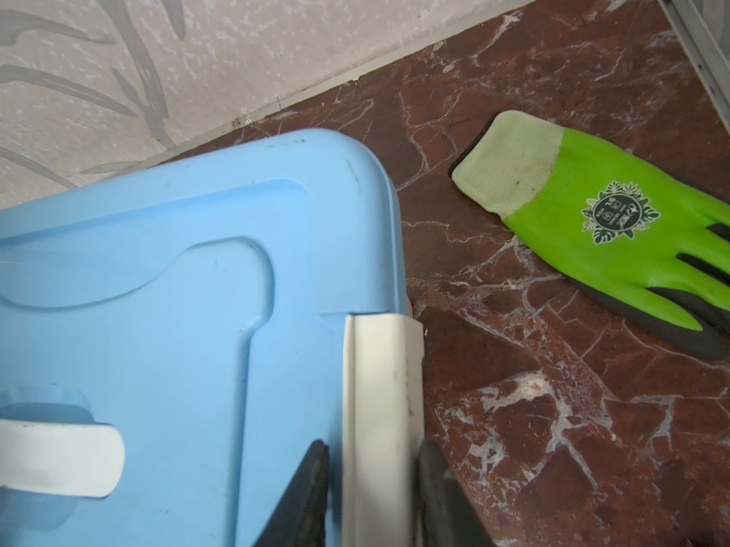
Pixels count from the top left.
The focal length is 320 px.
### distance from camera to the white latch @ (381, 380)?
3.7 inches

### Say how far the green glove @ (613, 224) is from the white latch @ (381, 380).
9.0 inches

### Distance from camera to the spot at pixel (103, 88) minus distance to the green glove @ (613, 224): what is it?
6.1 inches

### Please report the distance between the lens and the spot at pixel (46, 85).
14.5 inches

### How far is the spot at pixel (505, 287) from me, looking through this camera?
10.1 inches

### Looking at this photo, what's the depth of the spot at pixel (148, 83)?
15.1 inches

